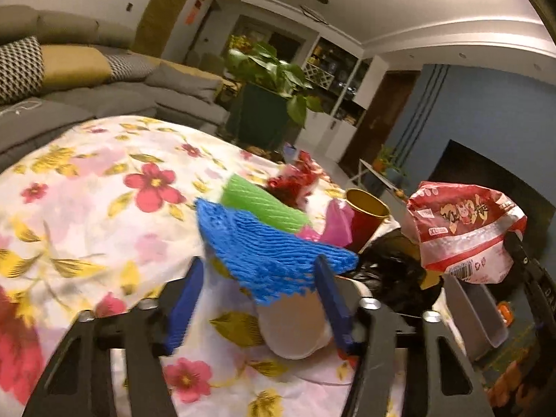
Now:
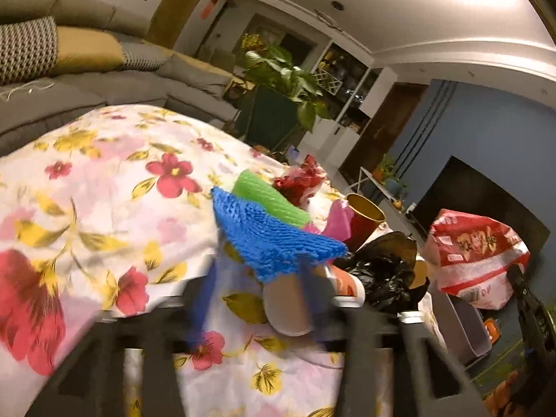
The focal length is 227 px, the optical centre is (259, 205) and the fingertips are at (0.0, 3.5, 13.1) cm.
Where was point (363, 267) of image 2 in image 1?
[369, 270]
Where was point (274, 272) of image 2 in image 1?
[274, 292]
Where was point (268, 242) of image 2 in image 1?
[263, 255]
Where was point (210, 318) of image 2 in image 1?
[195, 344]
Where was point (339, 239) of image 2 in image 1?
[342, 245]
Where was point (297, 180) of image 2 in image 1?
[292, 179]
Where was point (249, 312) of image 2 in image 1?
[242, 334]
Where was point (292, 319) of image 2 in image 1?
[293, 341]
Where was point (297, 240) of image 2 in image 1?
[298, 251]
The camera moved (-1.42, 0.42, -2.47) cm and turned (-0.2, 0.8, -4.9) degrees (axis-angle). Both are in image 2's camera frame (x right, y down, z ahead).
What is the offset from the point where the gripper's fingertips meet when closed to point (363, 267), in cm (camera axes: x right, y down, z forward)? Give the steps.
Same point in image 1: (369, 270)
Lens distortion: large, but it has little effect on this depth
Without the rotation = (369, 270) rotated by (0.2, -0.8, 4.9) degrees = (359, 278)
Shift in y = 278 - 267 = 11 px
Pixels from centre = 278 - 205 = 73 px
Depth = (focal length * move down - pixels from centre * move ahead) / shift = (227 * 0.42 - 73 * (-2.47)) / 11 = (95.34 - (-180.31)) / 11 = 275.65 / 11 = 25.1 cm
Right of the camera: about 12.8 cm
Down from the camera: about 7.6 cm
Offset = (right, down, depth) - fingertips = (12.8, 7.6, 25.1) - (0.0, 3.5, 13.1) = (12.8, 4.1, 12.0) cm
Between the fingers? no
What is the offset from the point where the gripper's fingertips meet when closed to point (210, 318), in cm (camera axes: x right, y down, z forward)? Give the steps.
Same point in image 1: (195, 344)
Lens distortion: too large to triangulate
Estimated depth: about 14.6 cm
Right of the camera: about -3.6 cm
Down from the camera: about 8.1 cm
Offset = (right, down, depth) - fingertips = (-3.6, 8.1, 14.6) - (0.0, 3.5, 13.1) = (-3.6, 4.6, 1.5) cm
Between the fingers? no
